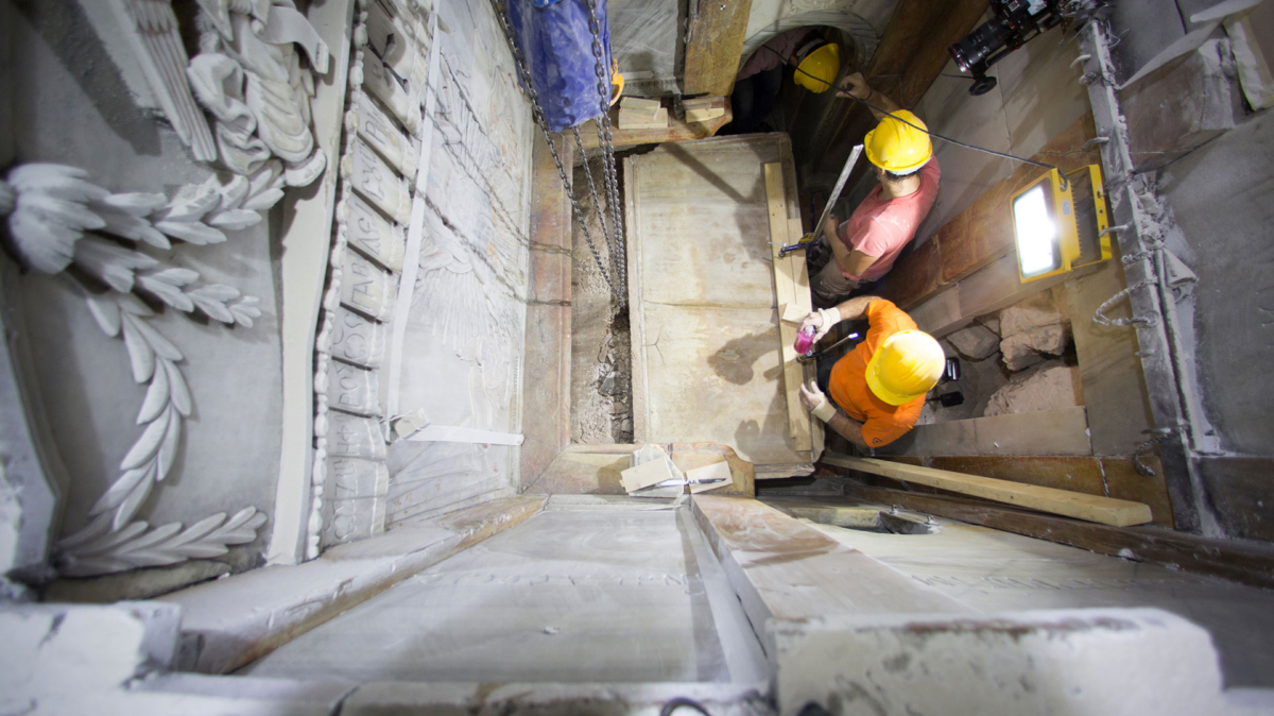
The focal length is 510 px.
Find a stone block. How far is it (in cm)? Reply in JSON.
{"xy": [1177, 107], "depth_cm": 132.7}
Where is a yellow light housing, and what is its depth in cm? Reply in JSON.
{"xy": [1060, 223], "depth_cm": 158.8}
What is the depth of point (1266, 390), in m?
1.213
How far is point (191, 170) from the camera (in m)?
0.872
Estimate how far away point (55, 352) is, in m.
0.770
